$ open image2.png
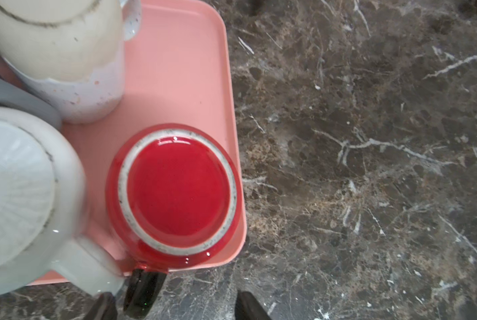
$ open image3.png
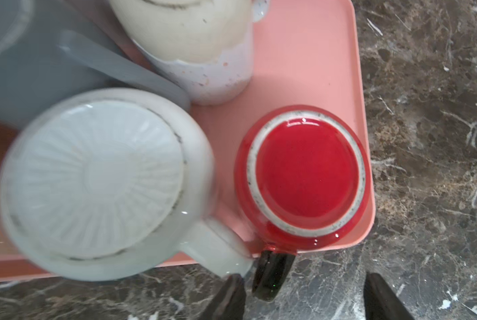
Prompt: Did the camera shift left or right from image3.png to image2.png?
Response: right

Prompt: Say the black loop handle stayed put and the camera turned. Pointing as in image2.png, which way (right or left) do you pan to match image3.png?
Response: left

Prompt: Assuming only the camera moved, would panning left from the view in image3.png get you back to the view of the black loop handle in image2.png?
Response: no

